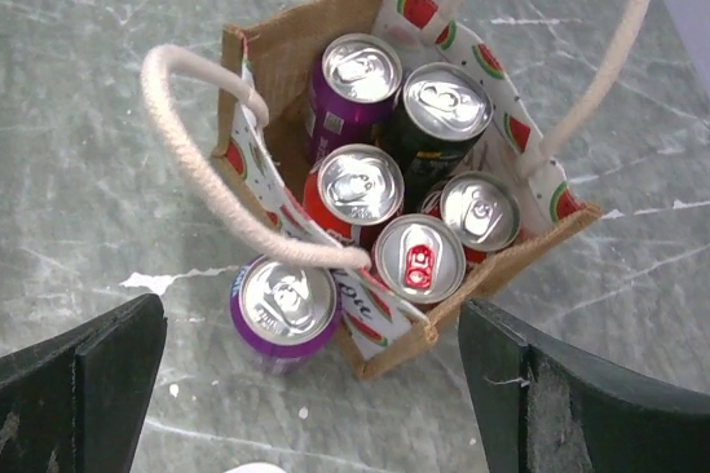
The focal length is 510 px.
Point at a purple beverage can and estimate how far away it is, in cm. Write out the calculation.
Position in the image: (285, 306)
Endpoints: (238, 332), (334, 284)
Apparent size = sqrt((334 - 238)**2 + (332 - 284)**2) = 107 px
True size ~ 6.0 cm
Depth = focal length * true size / apparent size = 510 * 6.0 / 107 = 28.6 cm
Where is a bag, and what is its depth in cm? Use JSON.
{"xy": [264, 154], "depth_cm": 27.5}
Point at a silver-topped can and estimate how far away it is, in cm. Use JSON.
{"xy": [419, 264], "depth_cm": 27.8}
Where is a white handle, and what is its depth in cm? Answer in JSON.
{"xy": [163, 61], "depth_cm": 19.2}
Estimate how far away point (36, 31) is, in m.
0.440
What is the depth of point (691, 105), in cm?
52.9
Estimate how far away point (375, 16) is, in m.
0.360
